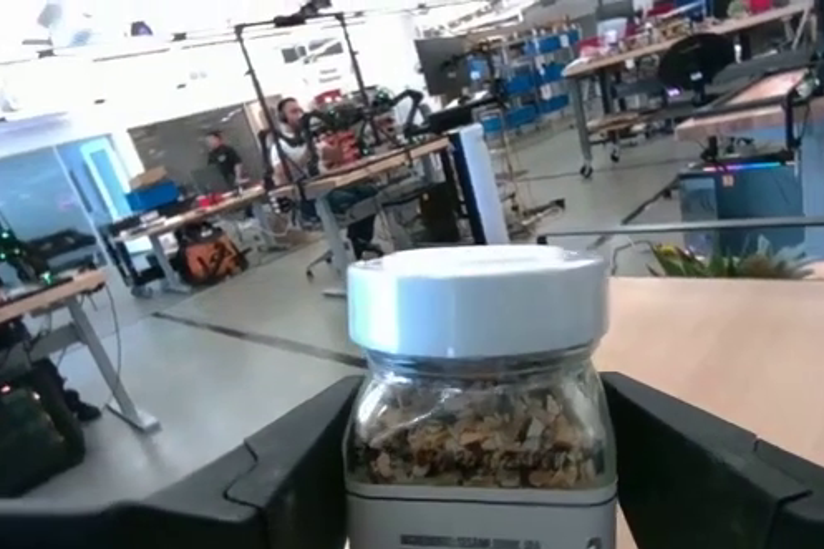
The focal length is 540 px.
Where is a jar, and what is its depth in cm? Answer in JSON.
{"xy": [481, 446], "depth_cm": 7.8}
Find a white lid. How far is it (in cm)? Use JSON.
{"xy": [491, 299], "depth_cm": 7.6}
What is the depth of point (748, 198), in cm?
206.4
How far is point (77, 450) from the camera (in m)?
2.490
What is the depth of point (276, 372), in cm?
298.5
